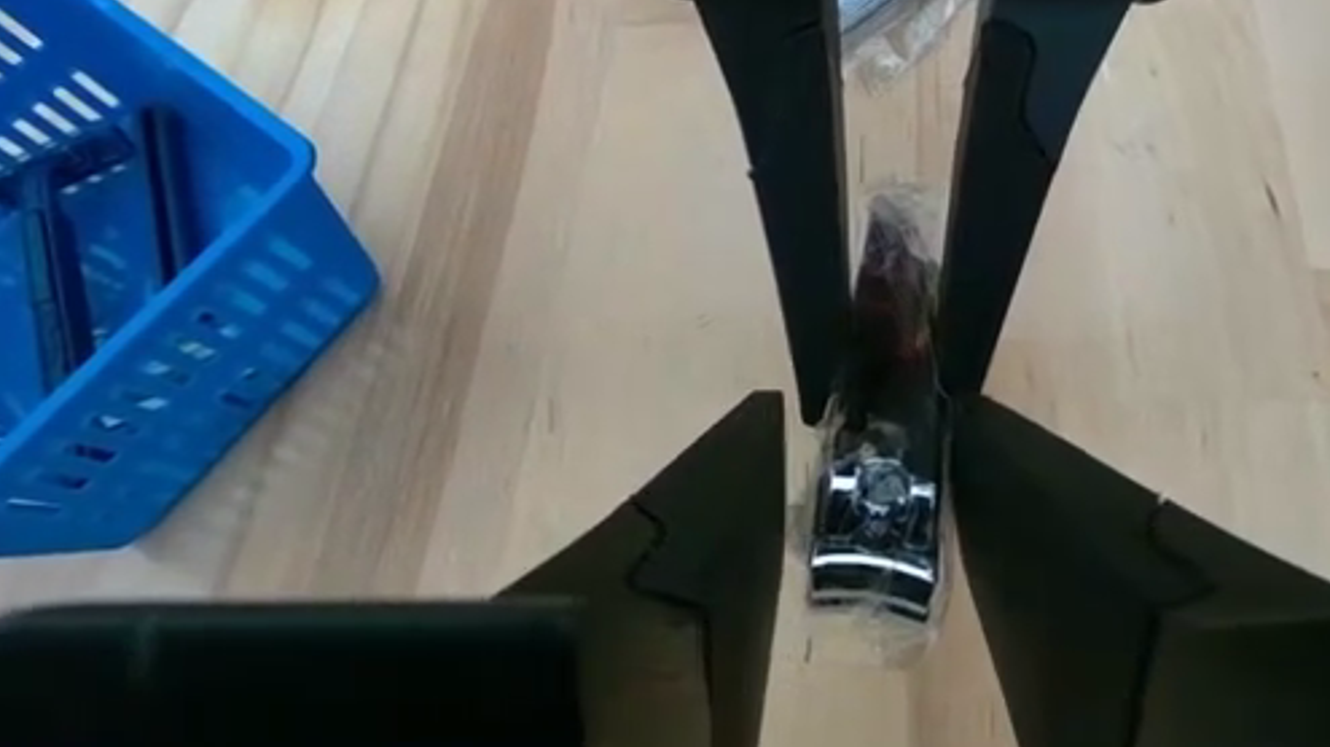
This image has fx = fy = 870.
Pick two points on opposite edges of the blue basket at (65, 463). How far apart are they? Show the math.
True size ≈ 12.1 cm
Edge pixels: (151, 28), (151, 525)
Size in the image = 525 - 28 = 497 px
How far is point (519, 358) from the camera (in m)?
0.222
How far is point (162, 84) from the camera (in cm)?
24.8
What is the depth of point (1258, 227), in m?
0.209
